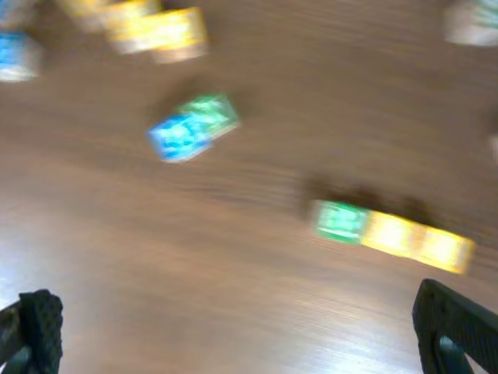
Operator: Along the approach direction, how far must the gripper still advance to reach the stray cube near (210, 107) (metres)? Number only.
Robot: 0.216
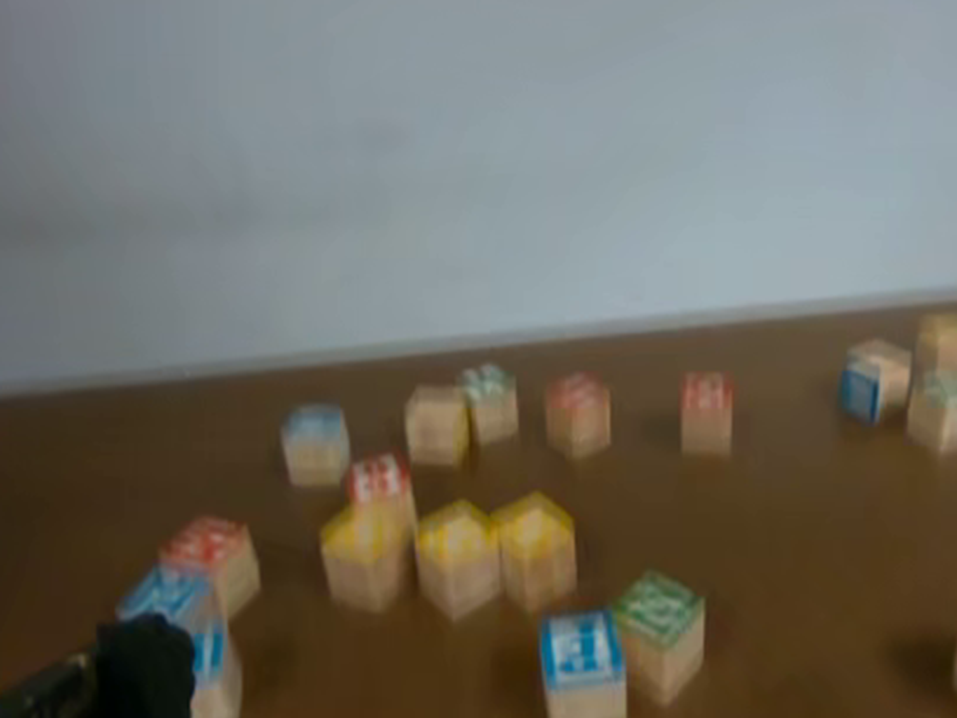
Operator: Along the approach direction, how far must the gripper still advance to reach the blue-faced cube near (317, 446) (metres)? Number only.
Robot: 0.323
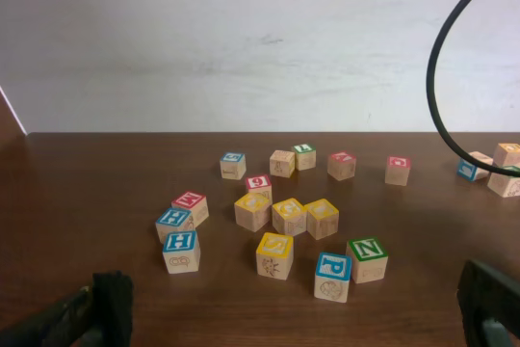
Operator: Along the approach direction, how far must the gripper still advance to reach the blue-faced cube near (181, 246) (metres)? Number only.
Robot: 0.172
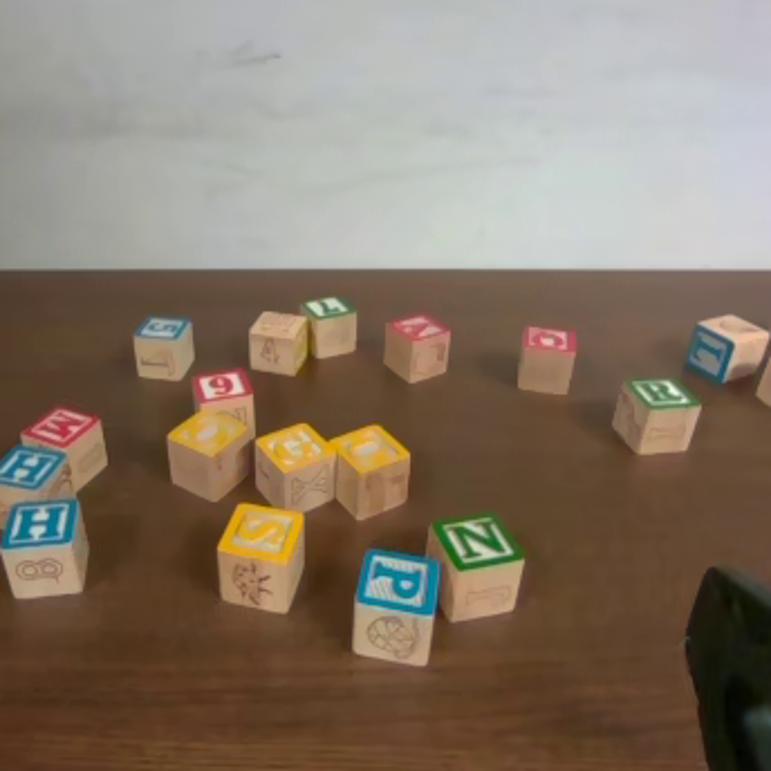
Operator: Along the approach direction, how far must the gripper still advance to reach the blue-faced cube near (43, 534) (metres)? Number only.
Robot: 0.173
